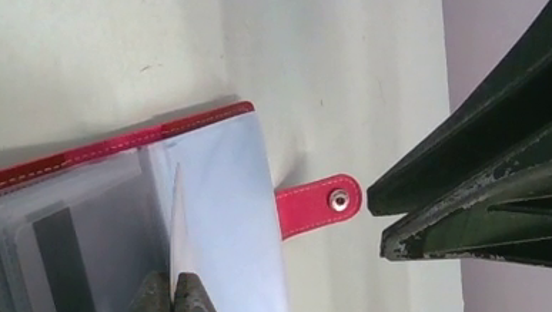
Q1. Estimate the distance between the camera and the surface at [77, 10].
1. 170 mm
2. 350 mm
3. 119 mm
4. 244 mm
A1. 1.

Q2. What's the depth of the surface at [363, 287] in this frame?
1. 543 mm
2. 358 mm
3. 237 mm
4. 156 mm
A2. 2.

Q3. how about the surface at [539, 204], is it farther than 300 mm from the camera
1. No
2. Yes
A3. 1.

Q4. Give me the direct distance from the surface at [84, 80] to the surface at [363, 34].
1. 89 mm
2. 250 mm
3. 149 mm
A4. 2.

